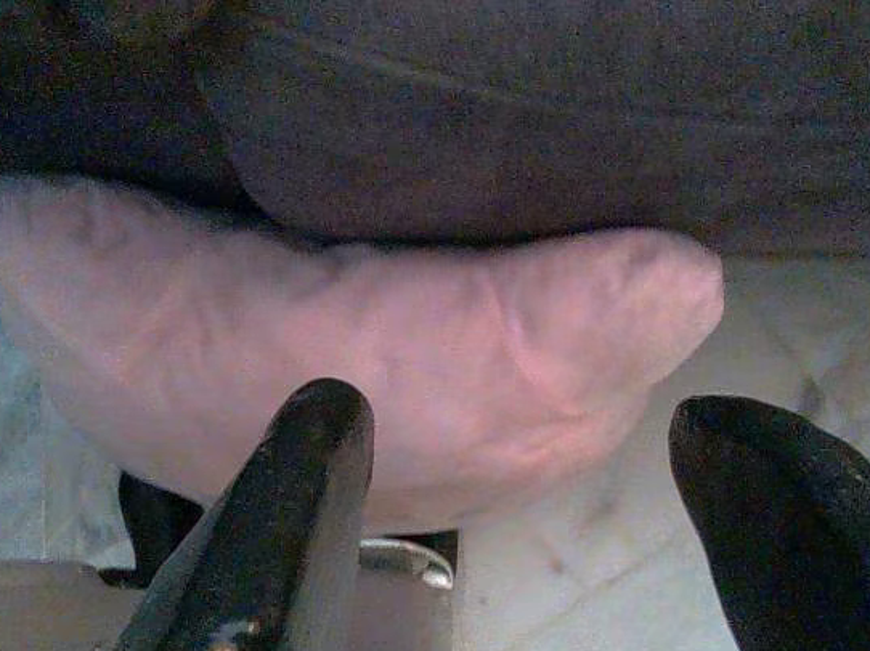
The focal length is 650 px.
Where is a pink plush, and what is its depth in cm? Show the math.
Pixel: (508, 364)
Opposite edges: (14, 335), (647, 392)
Size in pixels = sqrt((647 - 14)**2 + (392 - 335)**2) = 636 px
Actual size ~ 35.3 cm
Distance = focal length * actual size / size in pixels = 650 * 35.3 / 636 = 36.1 cm
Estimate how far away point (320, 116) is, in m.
0.24
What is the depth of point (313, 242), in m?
0.33
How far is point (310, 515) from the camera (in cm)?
6.6
